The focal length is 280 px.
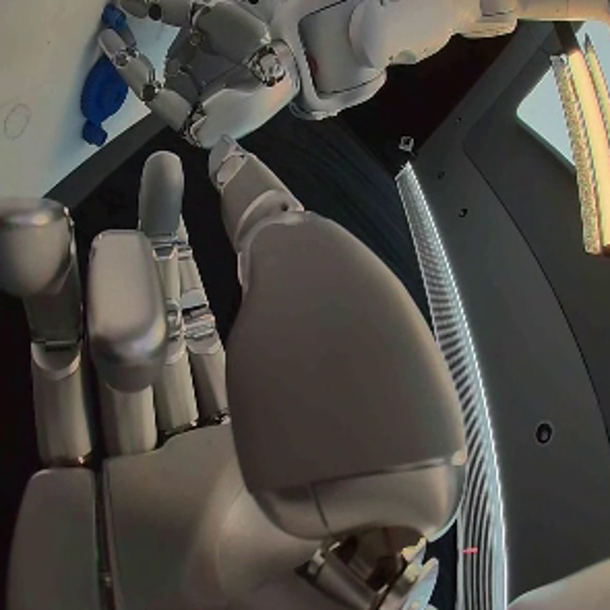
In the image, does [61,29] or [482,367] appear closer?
[61,29]

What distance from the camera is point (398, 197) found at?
8.960ft

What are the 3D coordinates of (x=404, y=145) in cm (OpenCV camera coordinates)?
(115.3, -135.9, 282.0)

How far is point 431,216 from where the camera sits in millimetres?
2413

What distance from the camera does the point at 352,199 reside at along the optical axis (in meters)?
1.863

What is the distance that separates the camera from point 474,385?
160.2 cm

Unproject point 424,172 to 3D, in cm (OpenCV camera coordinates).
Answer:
(128.0, -104.2, 265.3)

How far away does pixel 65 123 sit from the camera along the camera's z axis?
0.157 meters

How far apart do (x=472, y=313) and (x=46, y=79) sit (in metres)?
2.157

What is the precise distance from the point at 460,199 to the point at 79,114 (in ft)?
8.493

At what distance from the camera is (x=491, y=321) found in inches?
64.70

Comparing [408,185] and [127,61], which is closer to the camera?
[127,61]

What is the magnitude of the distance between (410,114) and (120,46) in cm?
313.0

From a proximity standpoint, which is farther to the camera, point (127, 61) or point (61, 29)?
point (127, 61)

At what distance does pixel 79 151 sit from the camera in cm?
20.2

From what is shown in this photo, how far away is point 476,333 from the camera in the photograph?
67.32 inches

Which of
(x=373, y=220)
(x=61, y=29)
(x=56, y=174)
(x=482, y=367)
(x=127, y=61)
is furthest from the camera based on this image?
(x=373, y=220)

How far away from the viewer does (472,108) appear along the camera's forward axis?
2292mm

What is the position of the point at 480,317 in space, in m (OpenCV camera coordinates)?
(1.188, 0.095, 1.723)

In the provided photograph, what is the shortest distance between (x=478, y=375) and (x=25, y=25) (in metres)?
2.039

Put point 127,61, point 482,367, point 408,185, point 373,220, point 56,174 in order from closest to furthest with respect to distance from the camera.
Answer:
point 127,61
point 56,174
point 482,367
point 373,220
point 408,185

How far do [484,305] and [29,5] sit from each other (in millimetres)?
2155

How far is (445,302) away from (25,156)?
7.511 feet
